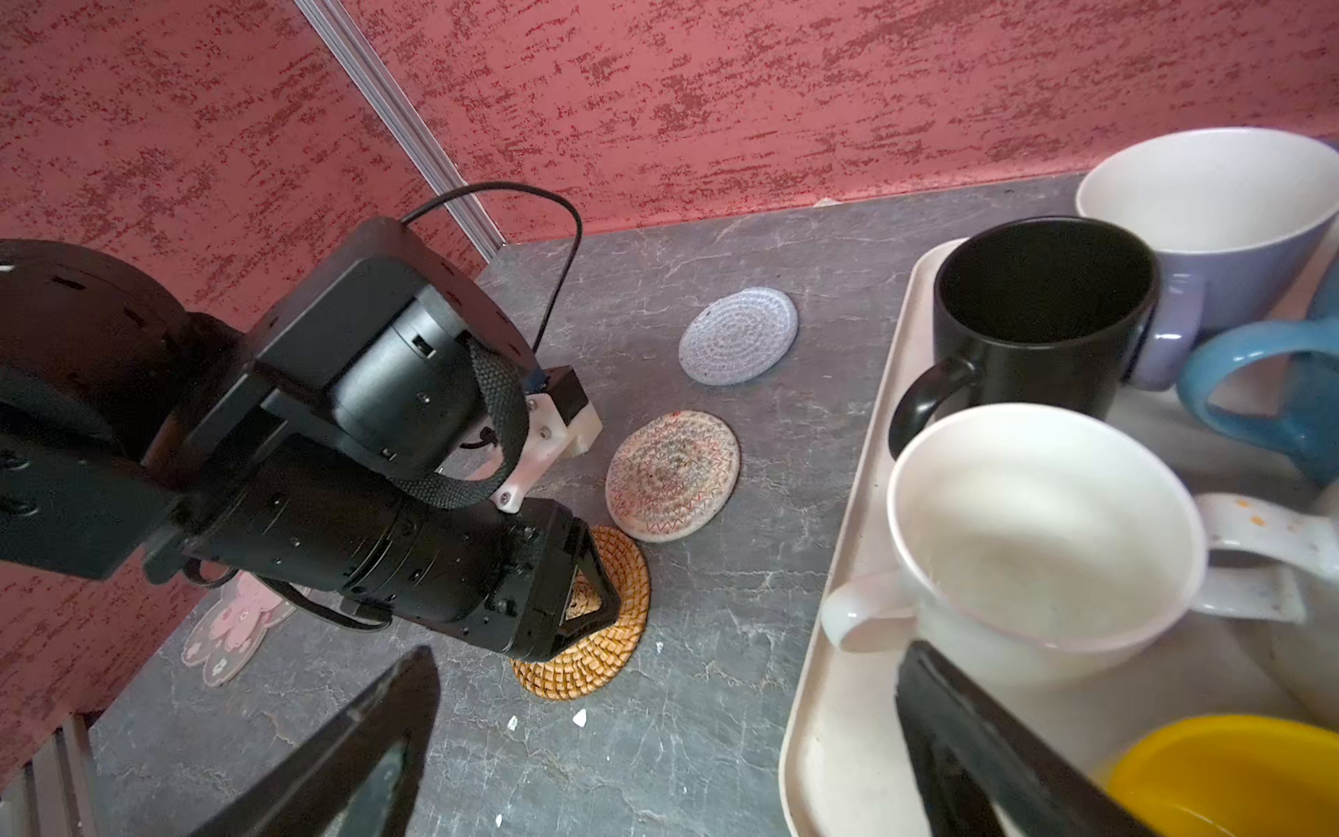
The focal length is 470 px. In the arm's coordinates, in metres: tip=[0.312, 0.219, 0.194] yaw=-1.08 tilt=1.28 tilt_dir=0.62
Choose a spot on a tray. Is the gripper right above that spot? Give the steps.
Tray: at (848, 782)
Where the gripper would land: (821, 799)
Error right in the image ≈ 0.013 m
Error up in the image ≈ 0.005 m
Image right, in the arm's axes = (cos(yaw), sin(yaw)) = (cos(-1.08), sin(-1.08)) = (0.471, -0.882)
Image up, in the arm's axes = (-sin(yaw), cos(yaw)) = (0.882, 0.471)
Move = error right · image right + error up · image up = 0.013 · (0.471, -0.882) + 0.005 · (0.882, 0.471) = (0.011, -0.009) m
Target = tip + move = (0.312, 0.219) + (0.011, -0.009) = (0.323, 0.210) m
Length of the move = √(0.011² + (-0.009)²) = 0.014 m
Lined up (within 0.02 m)? 0.014 < 0.02, so yes
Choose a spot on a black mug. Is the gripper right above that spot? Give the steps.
Black mug: at (1048, 286)
Where the gripper would land: (821, 799)
Error right in the image ≈ 0.172 m
Error up in the image ≈ 0.176 m
Image right, in the arm's axes = (cos(yaw), sin(yaw)) = (cos(-1.08), sin(-1.08)) = (0.471, -0.882)
Image up, in the arm's axes = (-sin(yaw), cos(yaw)) = (0.882, 0.471)
Move = error right · image right + error up · image up = 0.172 · (0.471, -0.882) + 0.176 · (0.882, 0.471) = (0.236, -0.069) m
Target = tip + move = (0.312, 0.219) + (0.236, -0.069) = (0.548, 0.150) m
Length of the move = √(0.236² + (-0.069)²) = 0.246 m
Lined up (within 0.02 m)? 0.246 ≥ 0.02, so no
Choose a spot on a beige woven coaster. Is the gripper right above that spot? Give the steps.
Beige woven coaster: at (565, 678)
Where the gripper would land: (821, 799)
Error right in the image ≈ -0.137 m
Error up in the image ≈ 0.063 m
Image right, in the arm's axes = (cos(yaw), sin(yaw)) = (cos(-1.08), sin(-1.08)) = (0.471, -0.882)
Image up, in the arm's axes = (-sin(yaw), cos(yaw)) = (0.882, 0.471)
Move = error right · image right + error up · image up = -0.137 · (0.471, -0.882) + 0.063 · (0.882, 0.471) = (-0.009, 0.151) m
Target = tip + move = (0.312, 0.219) + (-0.009, 0.151) = (0.303, 0.370) m
Length of the move = √((-0.009)² + 0.151²) = 0.151 m
Lined up (within 0.02 m)? 0.151 ≥ 0.02, so no
